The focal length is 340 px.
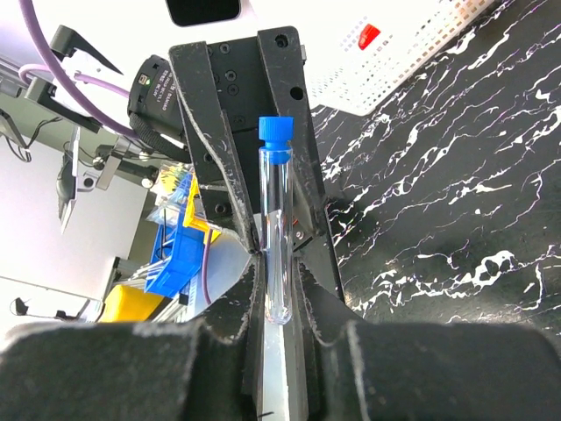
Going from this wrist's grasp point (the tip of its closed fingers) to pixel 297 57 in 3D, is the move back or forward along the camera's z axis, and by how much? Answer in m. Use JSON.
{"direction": "forward", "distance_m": 0.034}

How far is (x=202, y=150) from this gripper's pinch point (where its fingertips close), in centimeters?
8.5

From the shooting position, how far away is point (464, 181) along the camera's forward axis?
380 mm

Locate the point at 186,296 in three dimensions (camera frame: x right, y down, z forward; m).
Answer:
(-0.260, 0.220, 0.912)

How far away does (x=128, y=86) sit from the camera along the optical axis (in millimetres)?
363

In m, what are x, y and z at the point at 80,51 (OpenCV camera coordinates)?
(-0.223, -0.178, 0.372)

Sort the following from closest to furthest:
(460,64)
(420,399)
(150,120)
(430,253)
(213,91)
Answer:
(420,399)
(213,91)
(150,120)
(430,253)
(460,64)

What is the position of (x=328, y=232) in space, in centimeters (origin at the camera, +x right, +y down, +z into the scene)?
(6.9, 2.9, 53.9)

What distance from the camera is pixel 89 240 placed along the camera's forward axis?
7.682 ft

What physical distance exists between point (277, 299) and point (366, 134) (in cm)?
47.0

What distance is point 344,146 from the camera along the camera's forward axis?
23.35 inches

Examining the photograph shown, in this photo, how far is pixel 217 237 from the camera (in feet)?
2.976

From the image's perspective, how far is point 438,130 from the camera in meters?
0.438

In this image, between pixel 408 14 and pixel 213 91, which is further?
pixel 408 14

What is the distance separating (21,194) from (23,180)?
109 mm

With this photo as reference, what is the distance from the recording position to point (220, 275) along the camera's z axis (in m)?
0.801

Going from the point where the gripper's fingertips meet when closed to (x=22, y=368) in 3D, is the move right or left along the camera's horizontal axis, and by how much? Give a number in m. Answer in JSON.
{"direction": "left", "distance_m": 0.022}

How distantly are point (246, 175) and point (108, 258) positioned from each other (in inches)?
97.59

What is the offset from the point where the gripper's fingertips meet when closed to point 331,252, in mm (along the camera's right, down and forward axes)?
(73, 37, 366)

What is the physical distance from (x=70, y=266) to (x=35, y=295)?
24.4 cm

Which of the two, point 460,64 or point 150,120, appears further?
point 460,64

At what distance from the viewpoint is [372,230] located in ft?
1.525

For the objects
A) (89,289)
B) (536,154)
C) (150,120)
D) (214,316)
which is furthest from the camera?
(89,289)

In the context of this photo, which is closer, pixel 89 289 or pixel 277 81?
pixel 277 81

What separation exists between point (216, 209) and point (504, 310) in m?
0.268

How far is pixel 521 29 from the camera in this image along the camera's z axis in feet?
1.293

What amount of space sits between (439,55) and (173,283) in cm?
81.0
